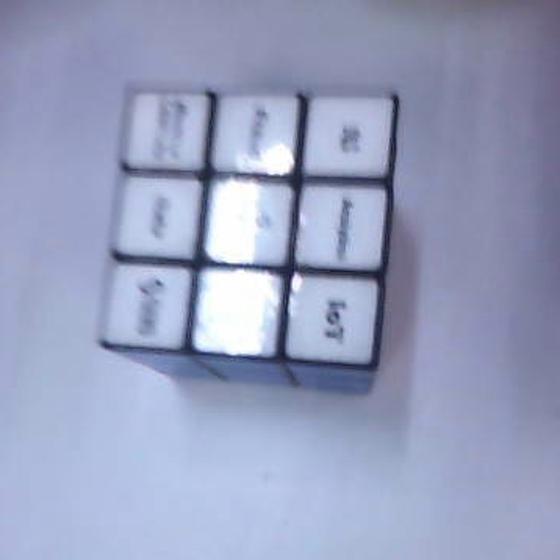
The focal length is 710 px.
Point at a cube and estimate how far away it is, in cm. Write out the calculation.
Pixel: (254, 207)
Edges: (115, 225), (386, 245)
Size in the image = √((386 − 115)² + (245 − 225)²) = 272 px
Actual size ≈ 5.7 cm
Depth = focal length × actual size ÷ size in the image = 710 × 5.7 ÷ 272 = 14.9 cm
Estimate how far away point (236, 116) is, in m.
0.152
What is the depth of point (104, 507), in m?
0.200
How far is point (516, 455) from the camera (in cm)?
18.6
